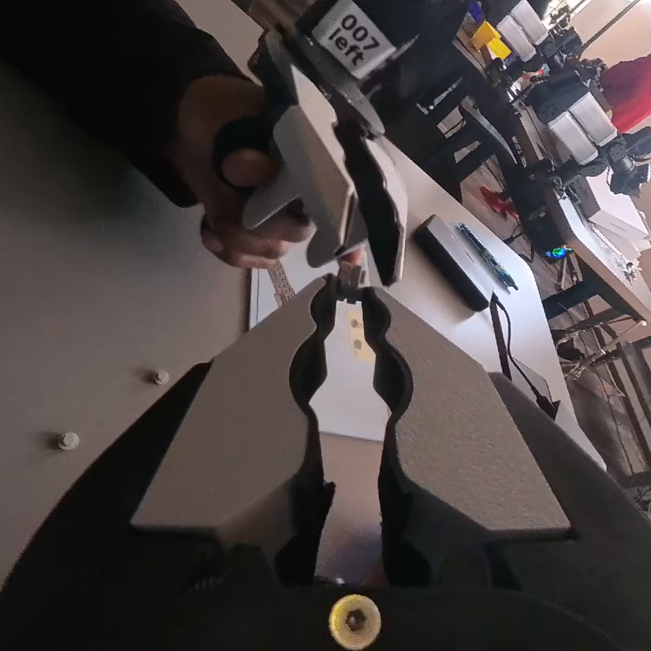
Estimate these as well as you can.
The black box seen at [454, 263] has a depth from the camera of 51.4cm.
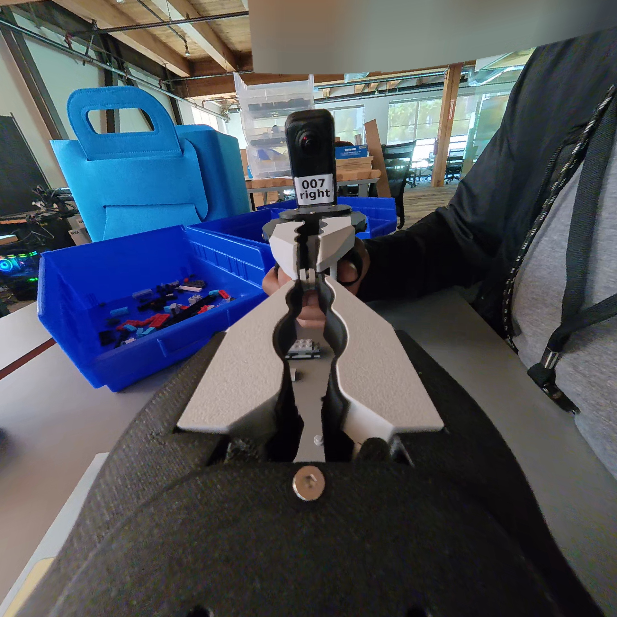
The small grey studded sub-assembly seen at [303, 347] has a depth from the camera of 28.8cm.
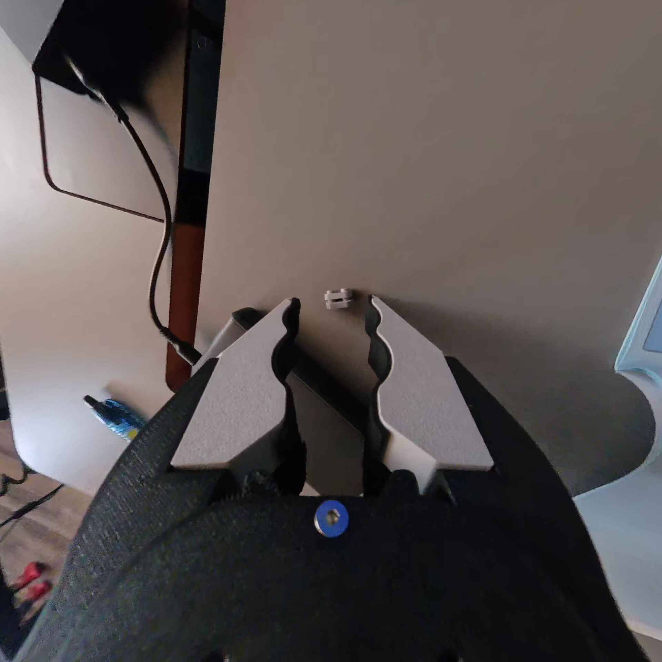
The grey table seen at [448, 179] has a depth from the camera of 13.0cm.
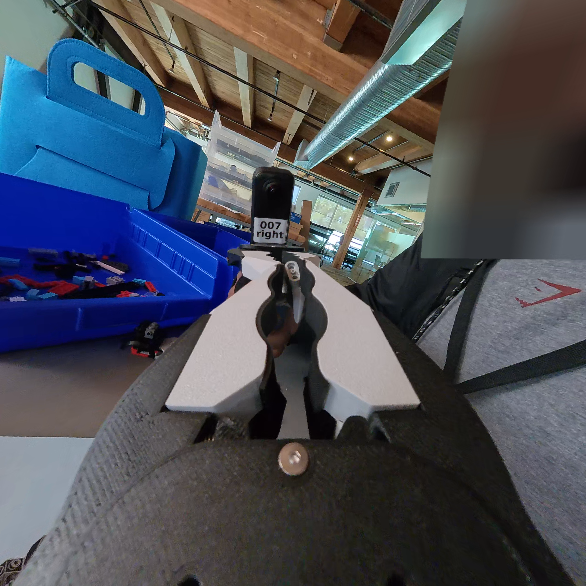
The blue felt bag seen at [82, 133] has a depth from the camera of 44.1cm.
